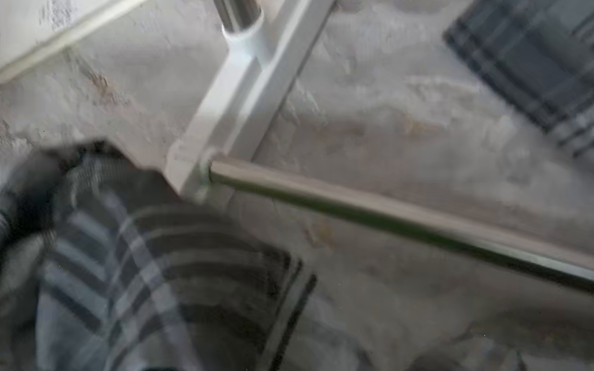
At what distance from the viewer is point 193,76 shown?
38.8cm

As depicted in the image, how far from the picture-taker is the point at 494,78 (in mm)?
313

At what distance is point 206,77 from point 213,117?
91mm

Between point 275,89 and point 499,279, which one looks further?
point 275,89

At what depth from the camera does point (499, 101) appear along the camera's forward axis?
313 mm

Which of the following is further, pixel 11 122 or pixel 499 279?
pixel 11 122

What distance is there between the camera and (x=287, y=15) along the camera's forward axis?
343 mm

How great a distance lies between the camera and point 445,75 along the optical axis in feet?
1.078

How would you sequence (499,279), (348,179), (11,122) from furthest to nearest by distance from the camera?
(11,122), (348,179), (499,279)

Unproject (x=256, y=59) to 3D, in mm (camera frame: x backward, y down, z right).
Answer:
(-322, -72, -29)

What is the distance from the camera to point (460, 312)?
0.261 m

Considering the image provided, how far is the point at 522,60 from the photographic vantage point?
30.7cm

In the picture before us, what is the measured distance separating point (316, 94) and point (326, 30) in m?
0.049

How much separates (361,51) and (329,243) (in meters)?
0.126

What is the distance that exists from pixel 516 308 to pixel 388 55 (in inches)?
6.34

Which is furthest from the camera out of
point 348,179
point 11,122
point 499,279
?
point 11,122

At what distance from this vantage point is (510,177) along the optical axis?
290 mm

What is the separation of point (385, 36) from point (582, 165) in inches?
5.16

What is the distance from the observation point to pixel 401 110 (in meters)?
0.324

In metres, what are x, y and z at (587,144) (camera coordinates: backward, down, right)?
(-0.284, -0.014, 0.127)

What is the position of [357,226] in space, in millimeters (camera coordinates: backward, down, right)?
(-293, 23, 30)

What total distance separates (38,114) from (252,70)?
0.758ft

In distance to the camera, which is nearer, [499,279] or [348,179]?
[499,279]
